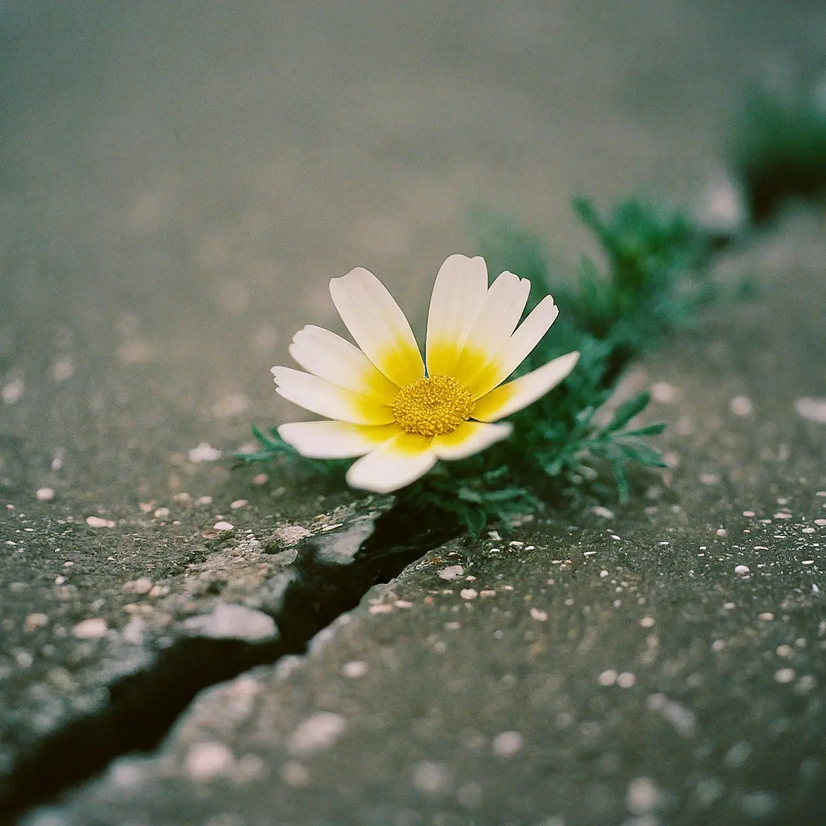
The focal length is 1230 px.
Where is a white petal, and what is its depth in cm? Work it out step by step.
Location: (453, 310)
Endpoints: (435, 374), (468, 258)
Apparent size = sqrt((468 - 435)^2 + (374 - 258)^2) = 121 px
Actual size: about 1.9 cm
Distance = focal length * actual size / apparent size = 1230 * 1.9 / 121 = 19.3 cm
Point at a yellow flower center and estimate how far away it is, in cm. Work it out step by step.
Location: (432, 406)
Endpoints: (393, 412), (472, 400)
Apparent size = sqrt((472 - 393)^2 + (412 - 400)^2) = 80 px
Actual size: about 1.3 cm
Distance = focal length * actual size / apparent size = 1230 * 1.3 / 80 = 20.0 cm
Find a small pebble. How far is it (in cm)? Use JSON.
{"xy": [316, 734], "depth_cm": 16.3}
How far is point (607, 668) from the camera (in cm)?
17.2
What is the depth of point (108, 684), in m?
0.168
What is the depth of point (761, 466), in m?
0.235
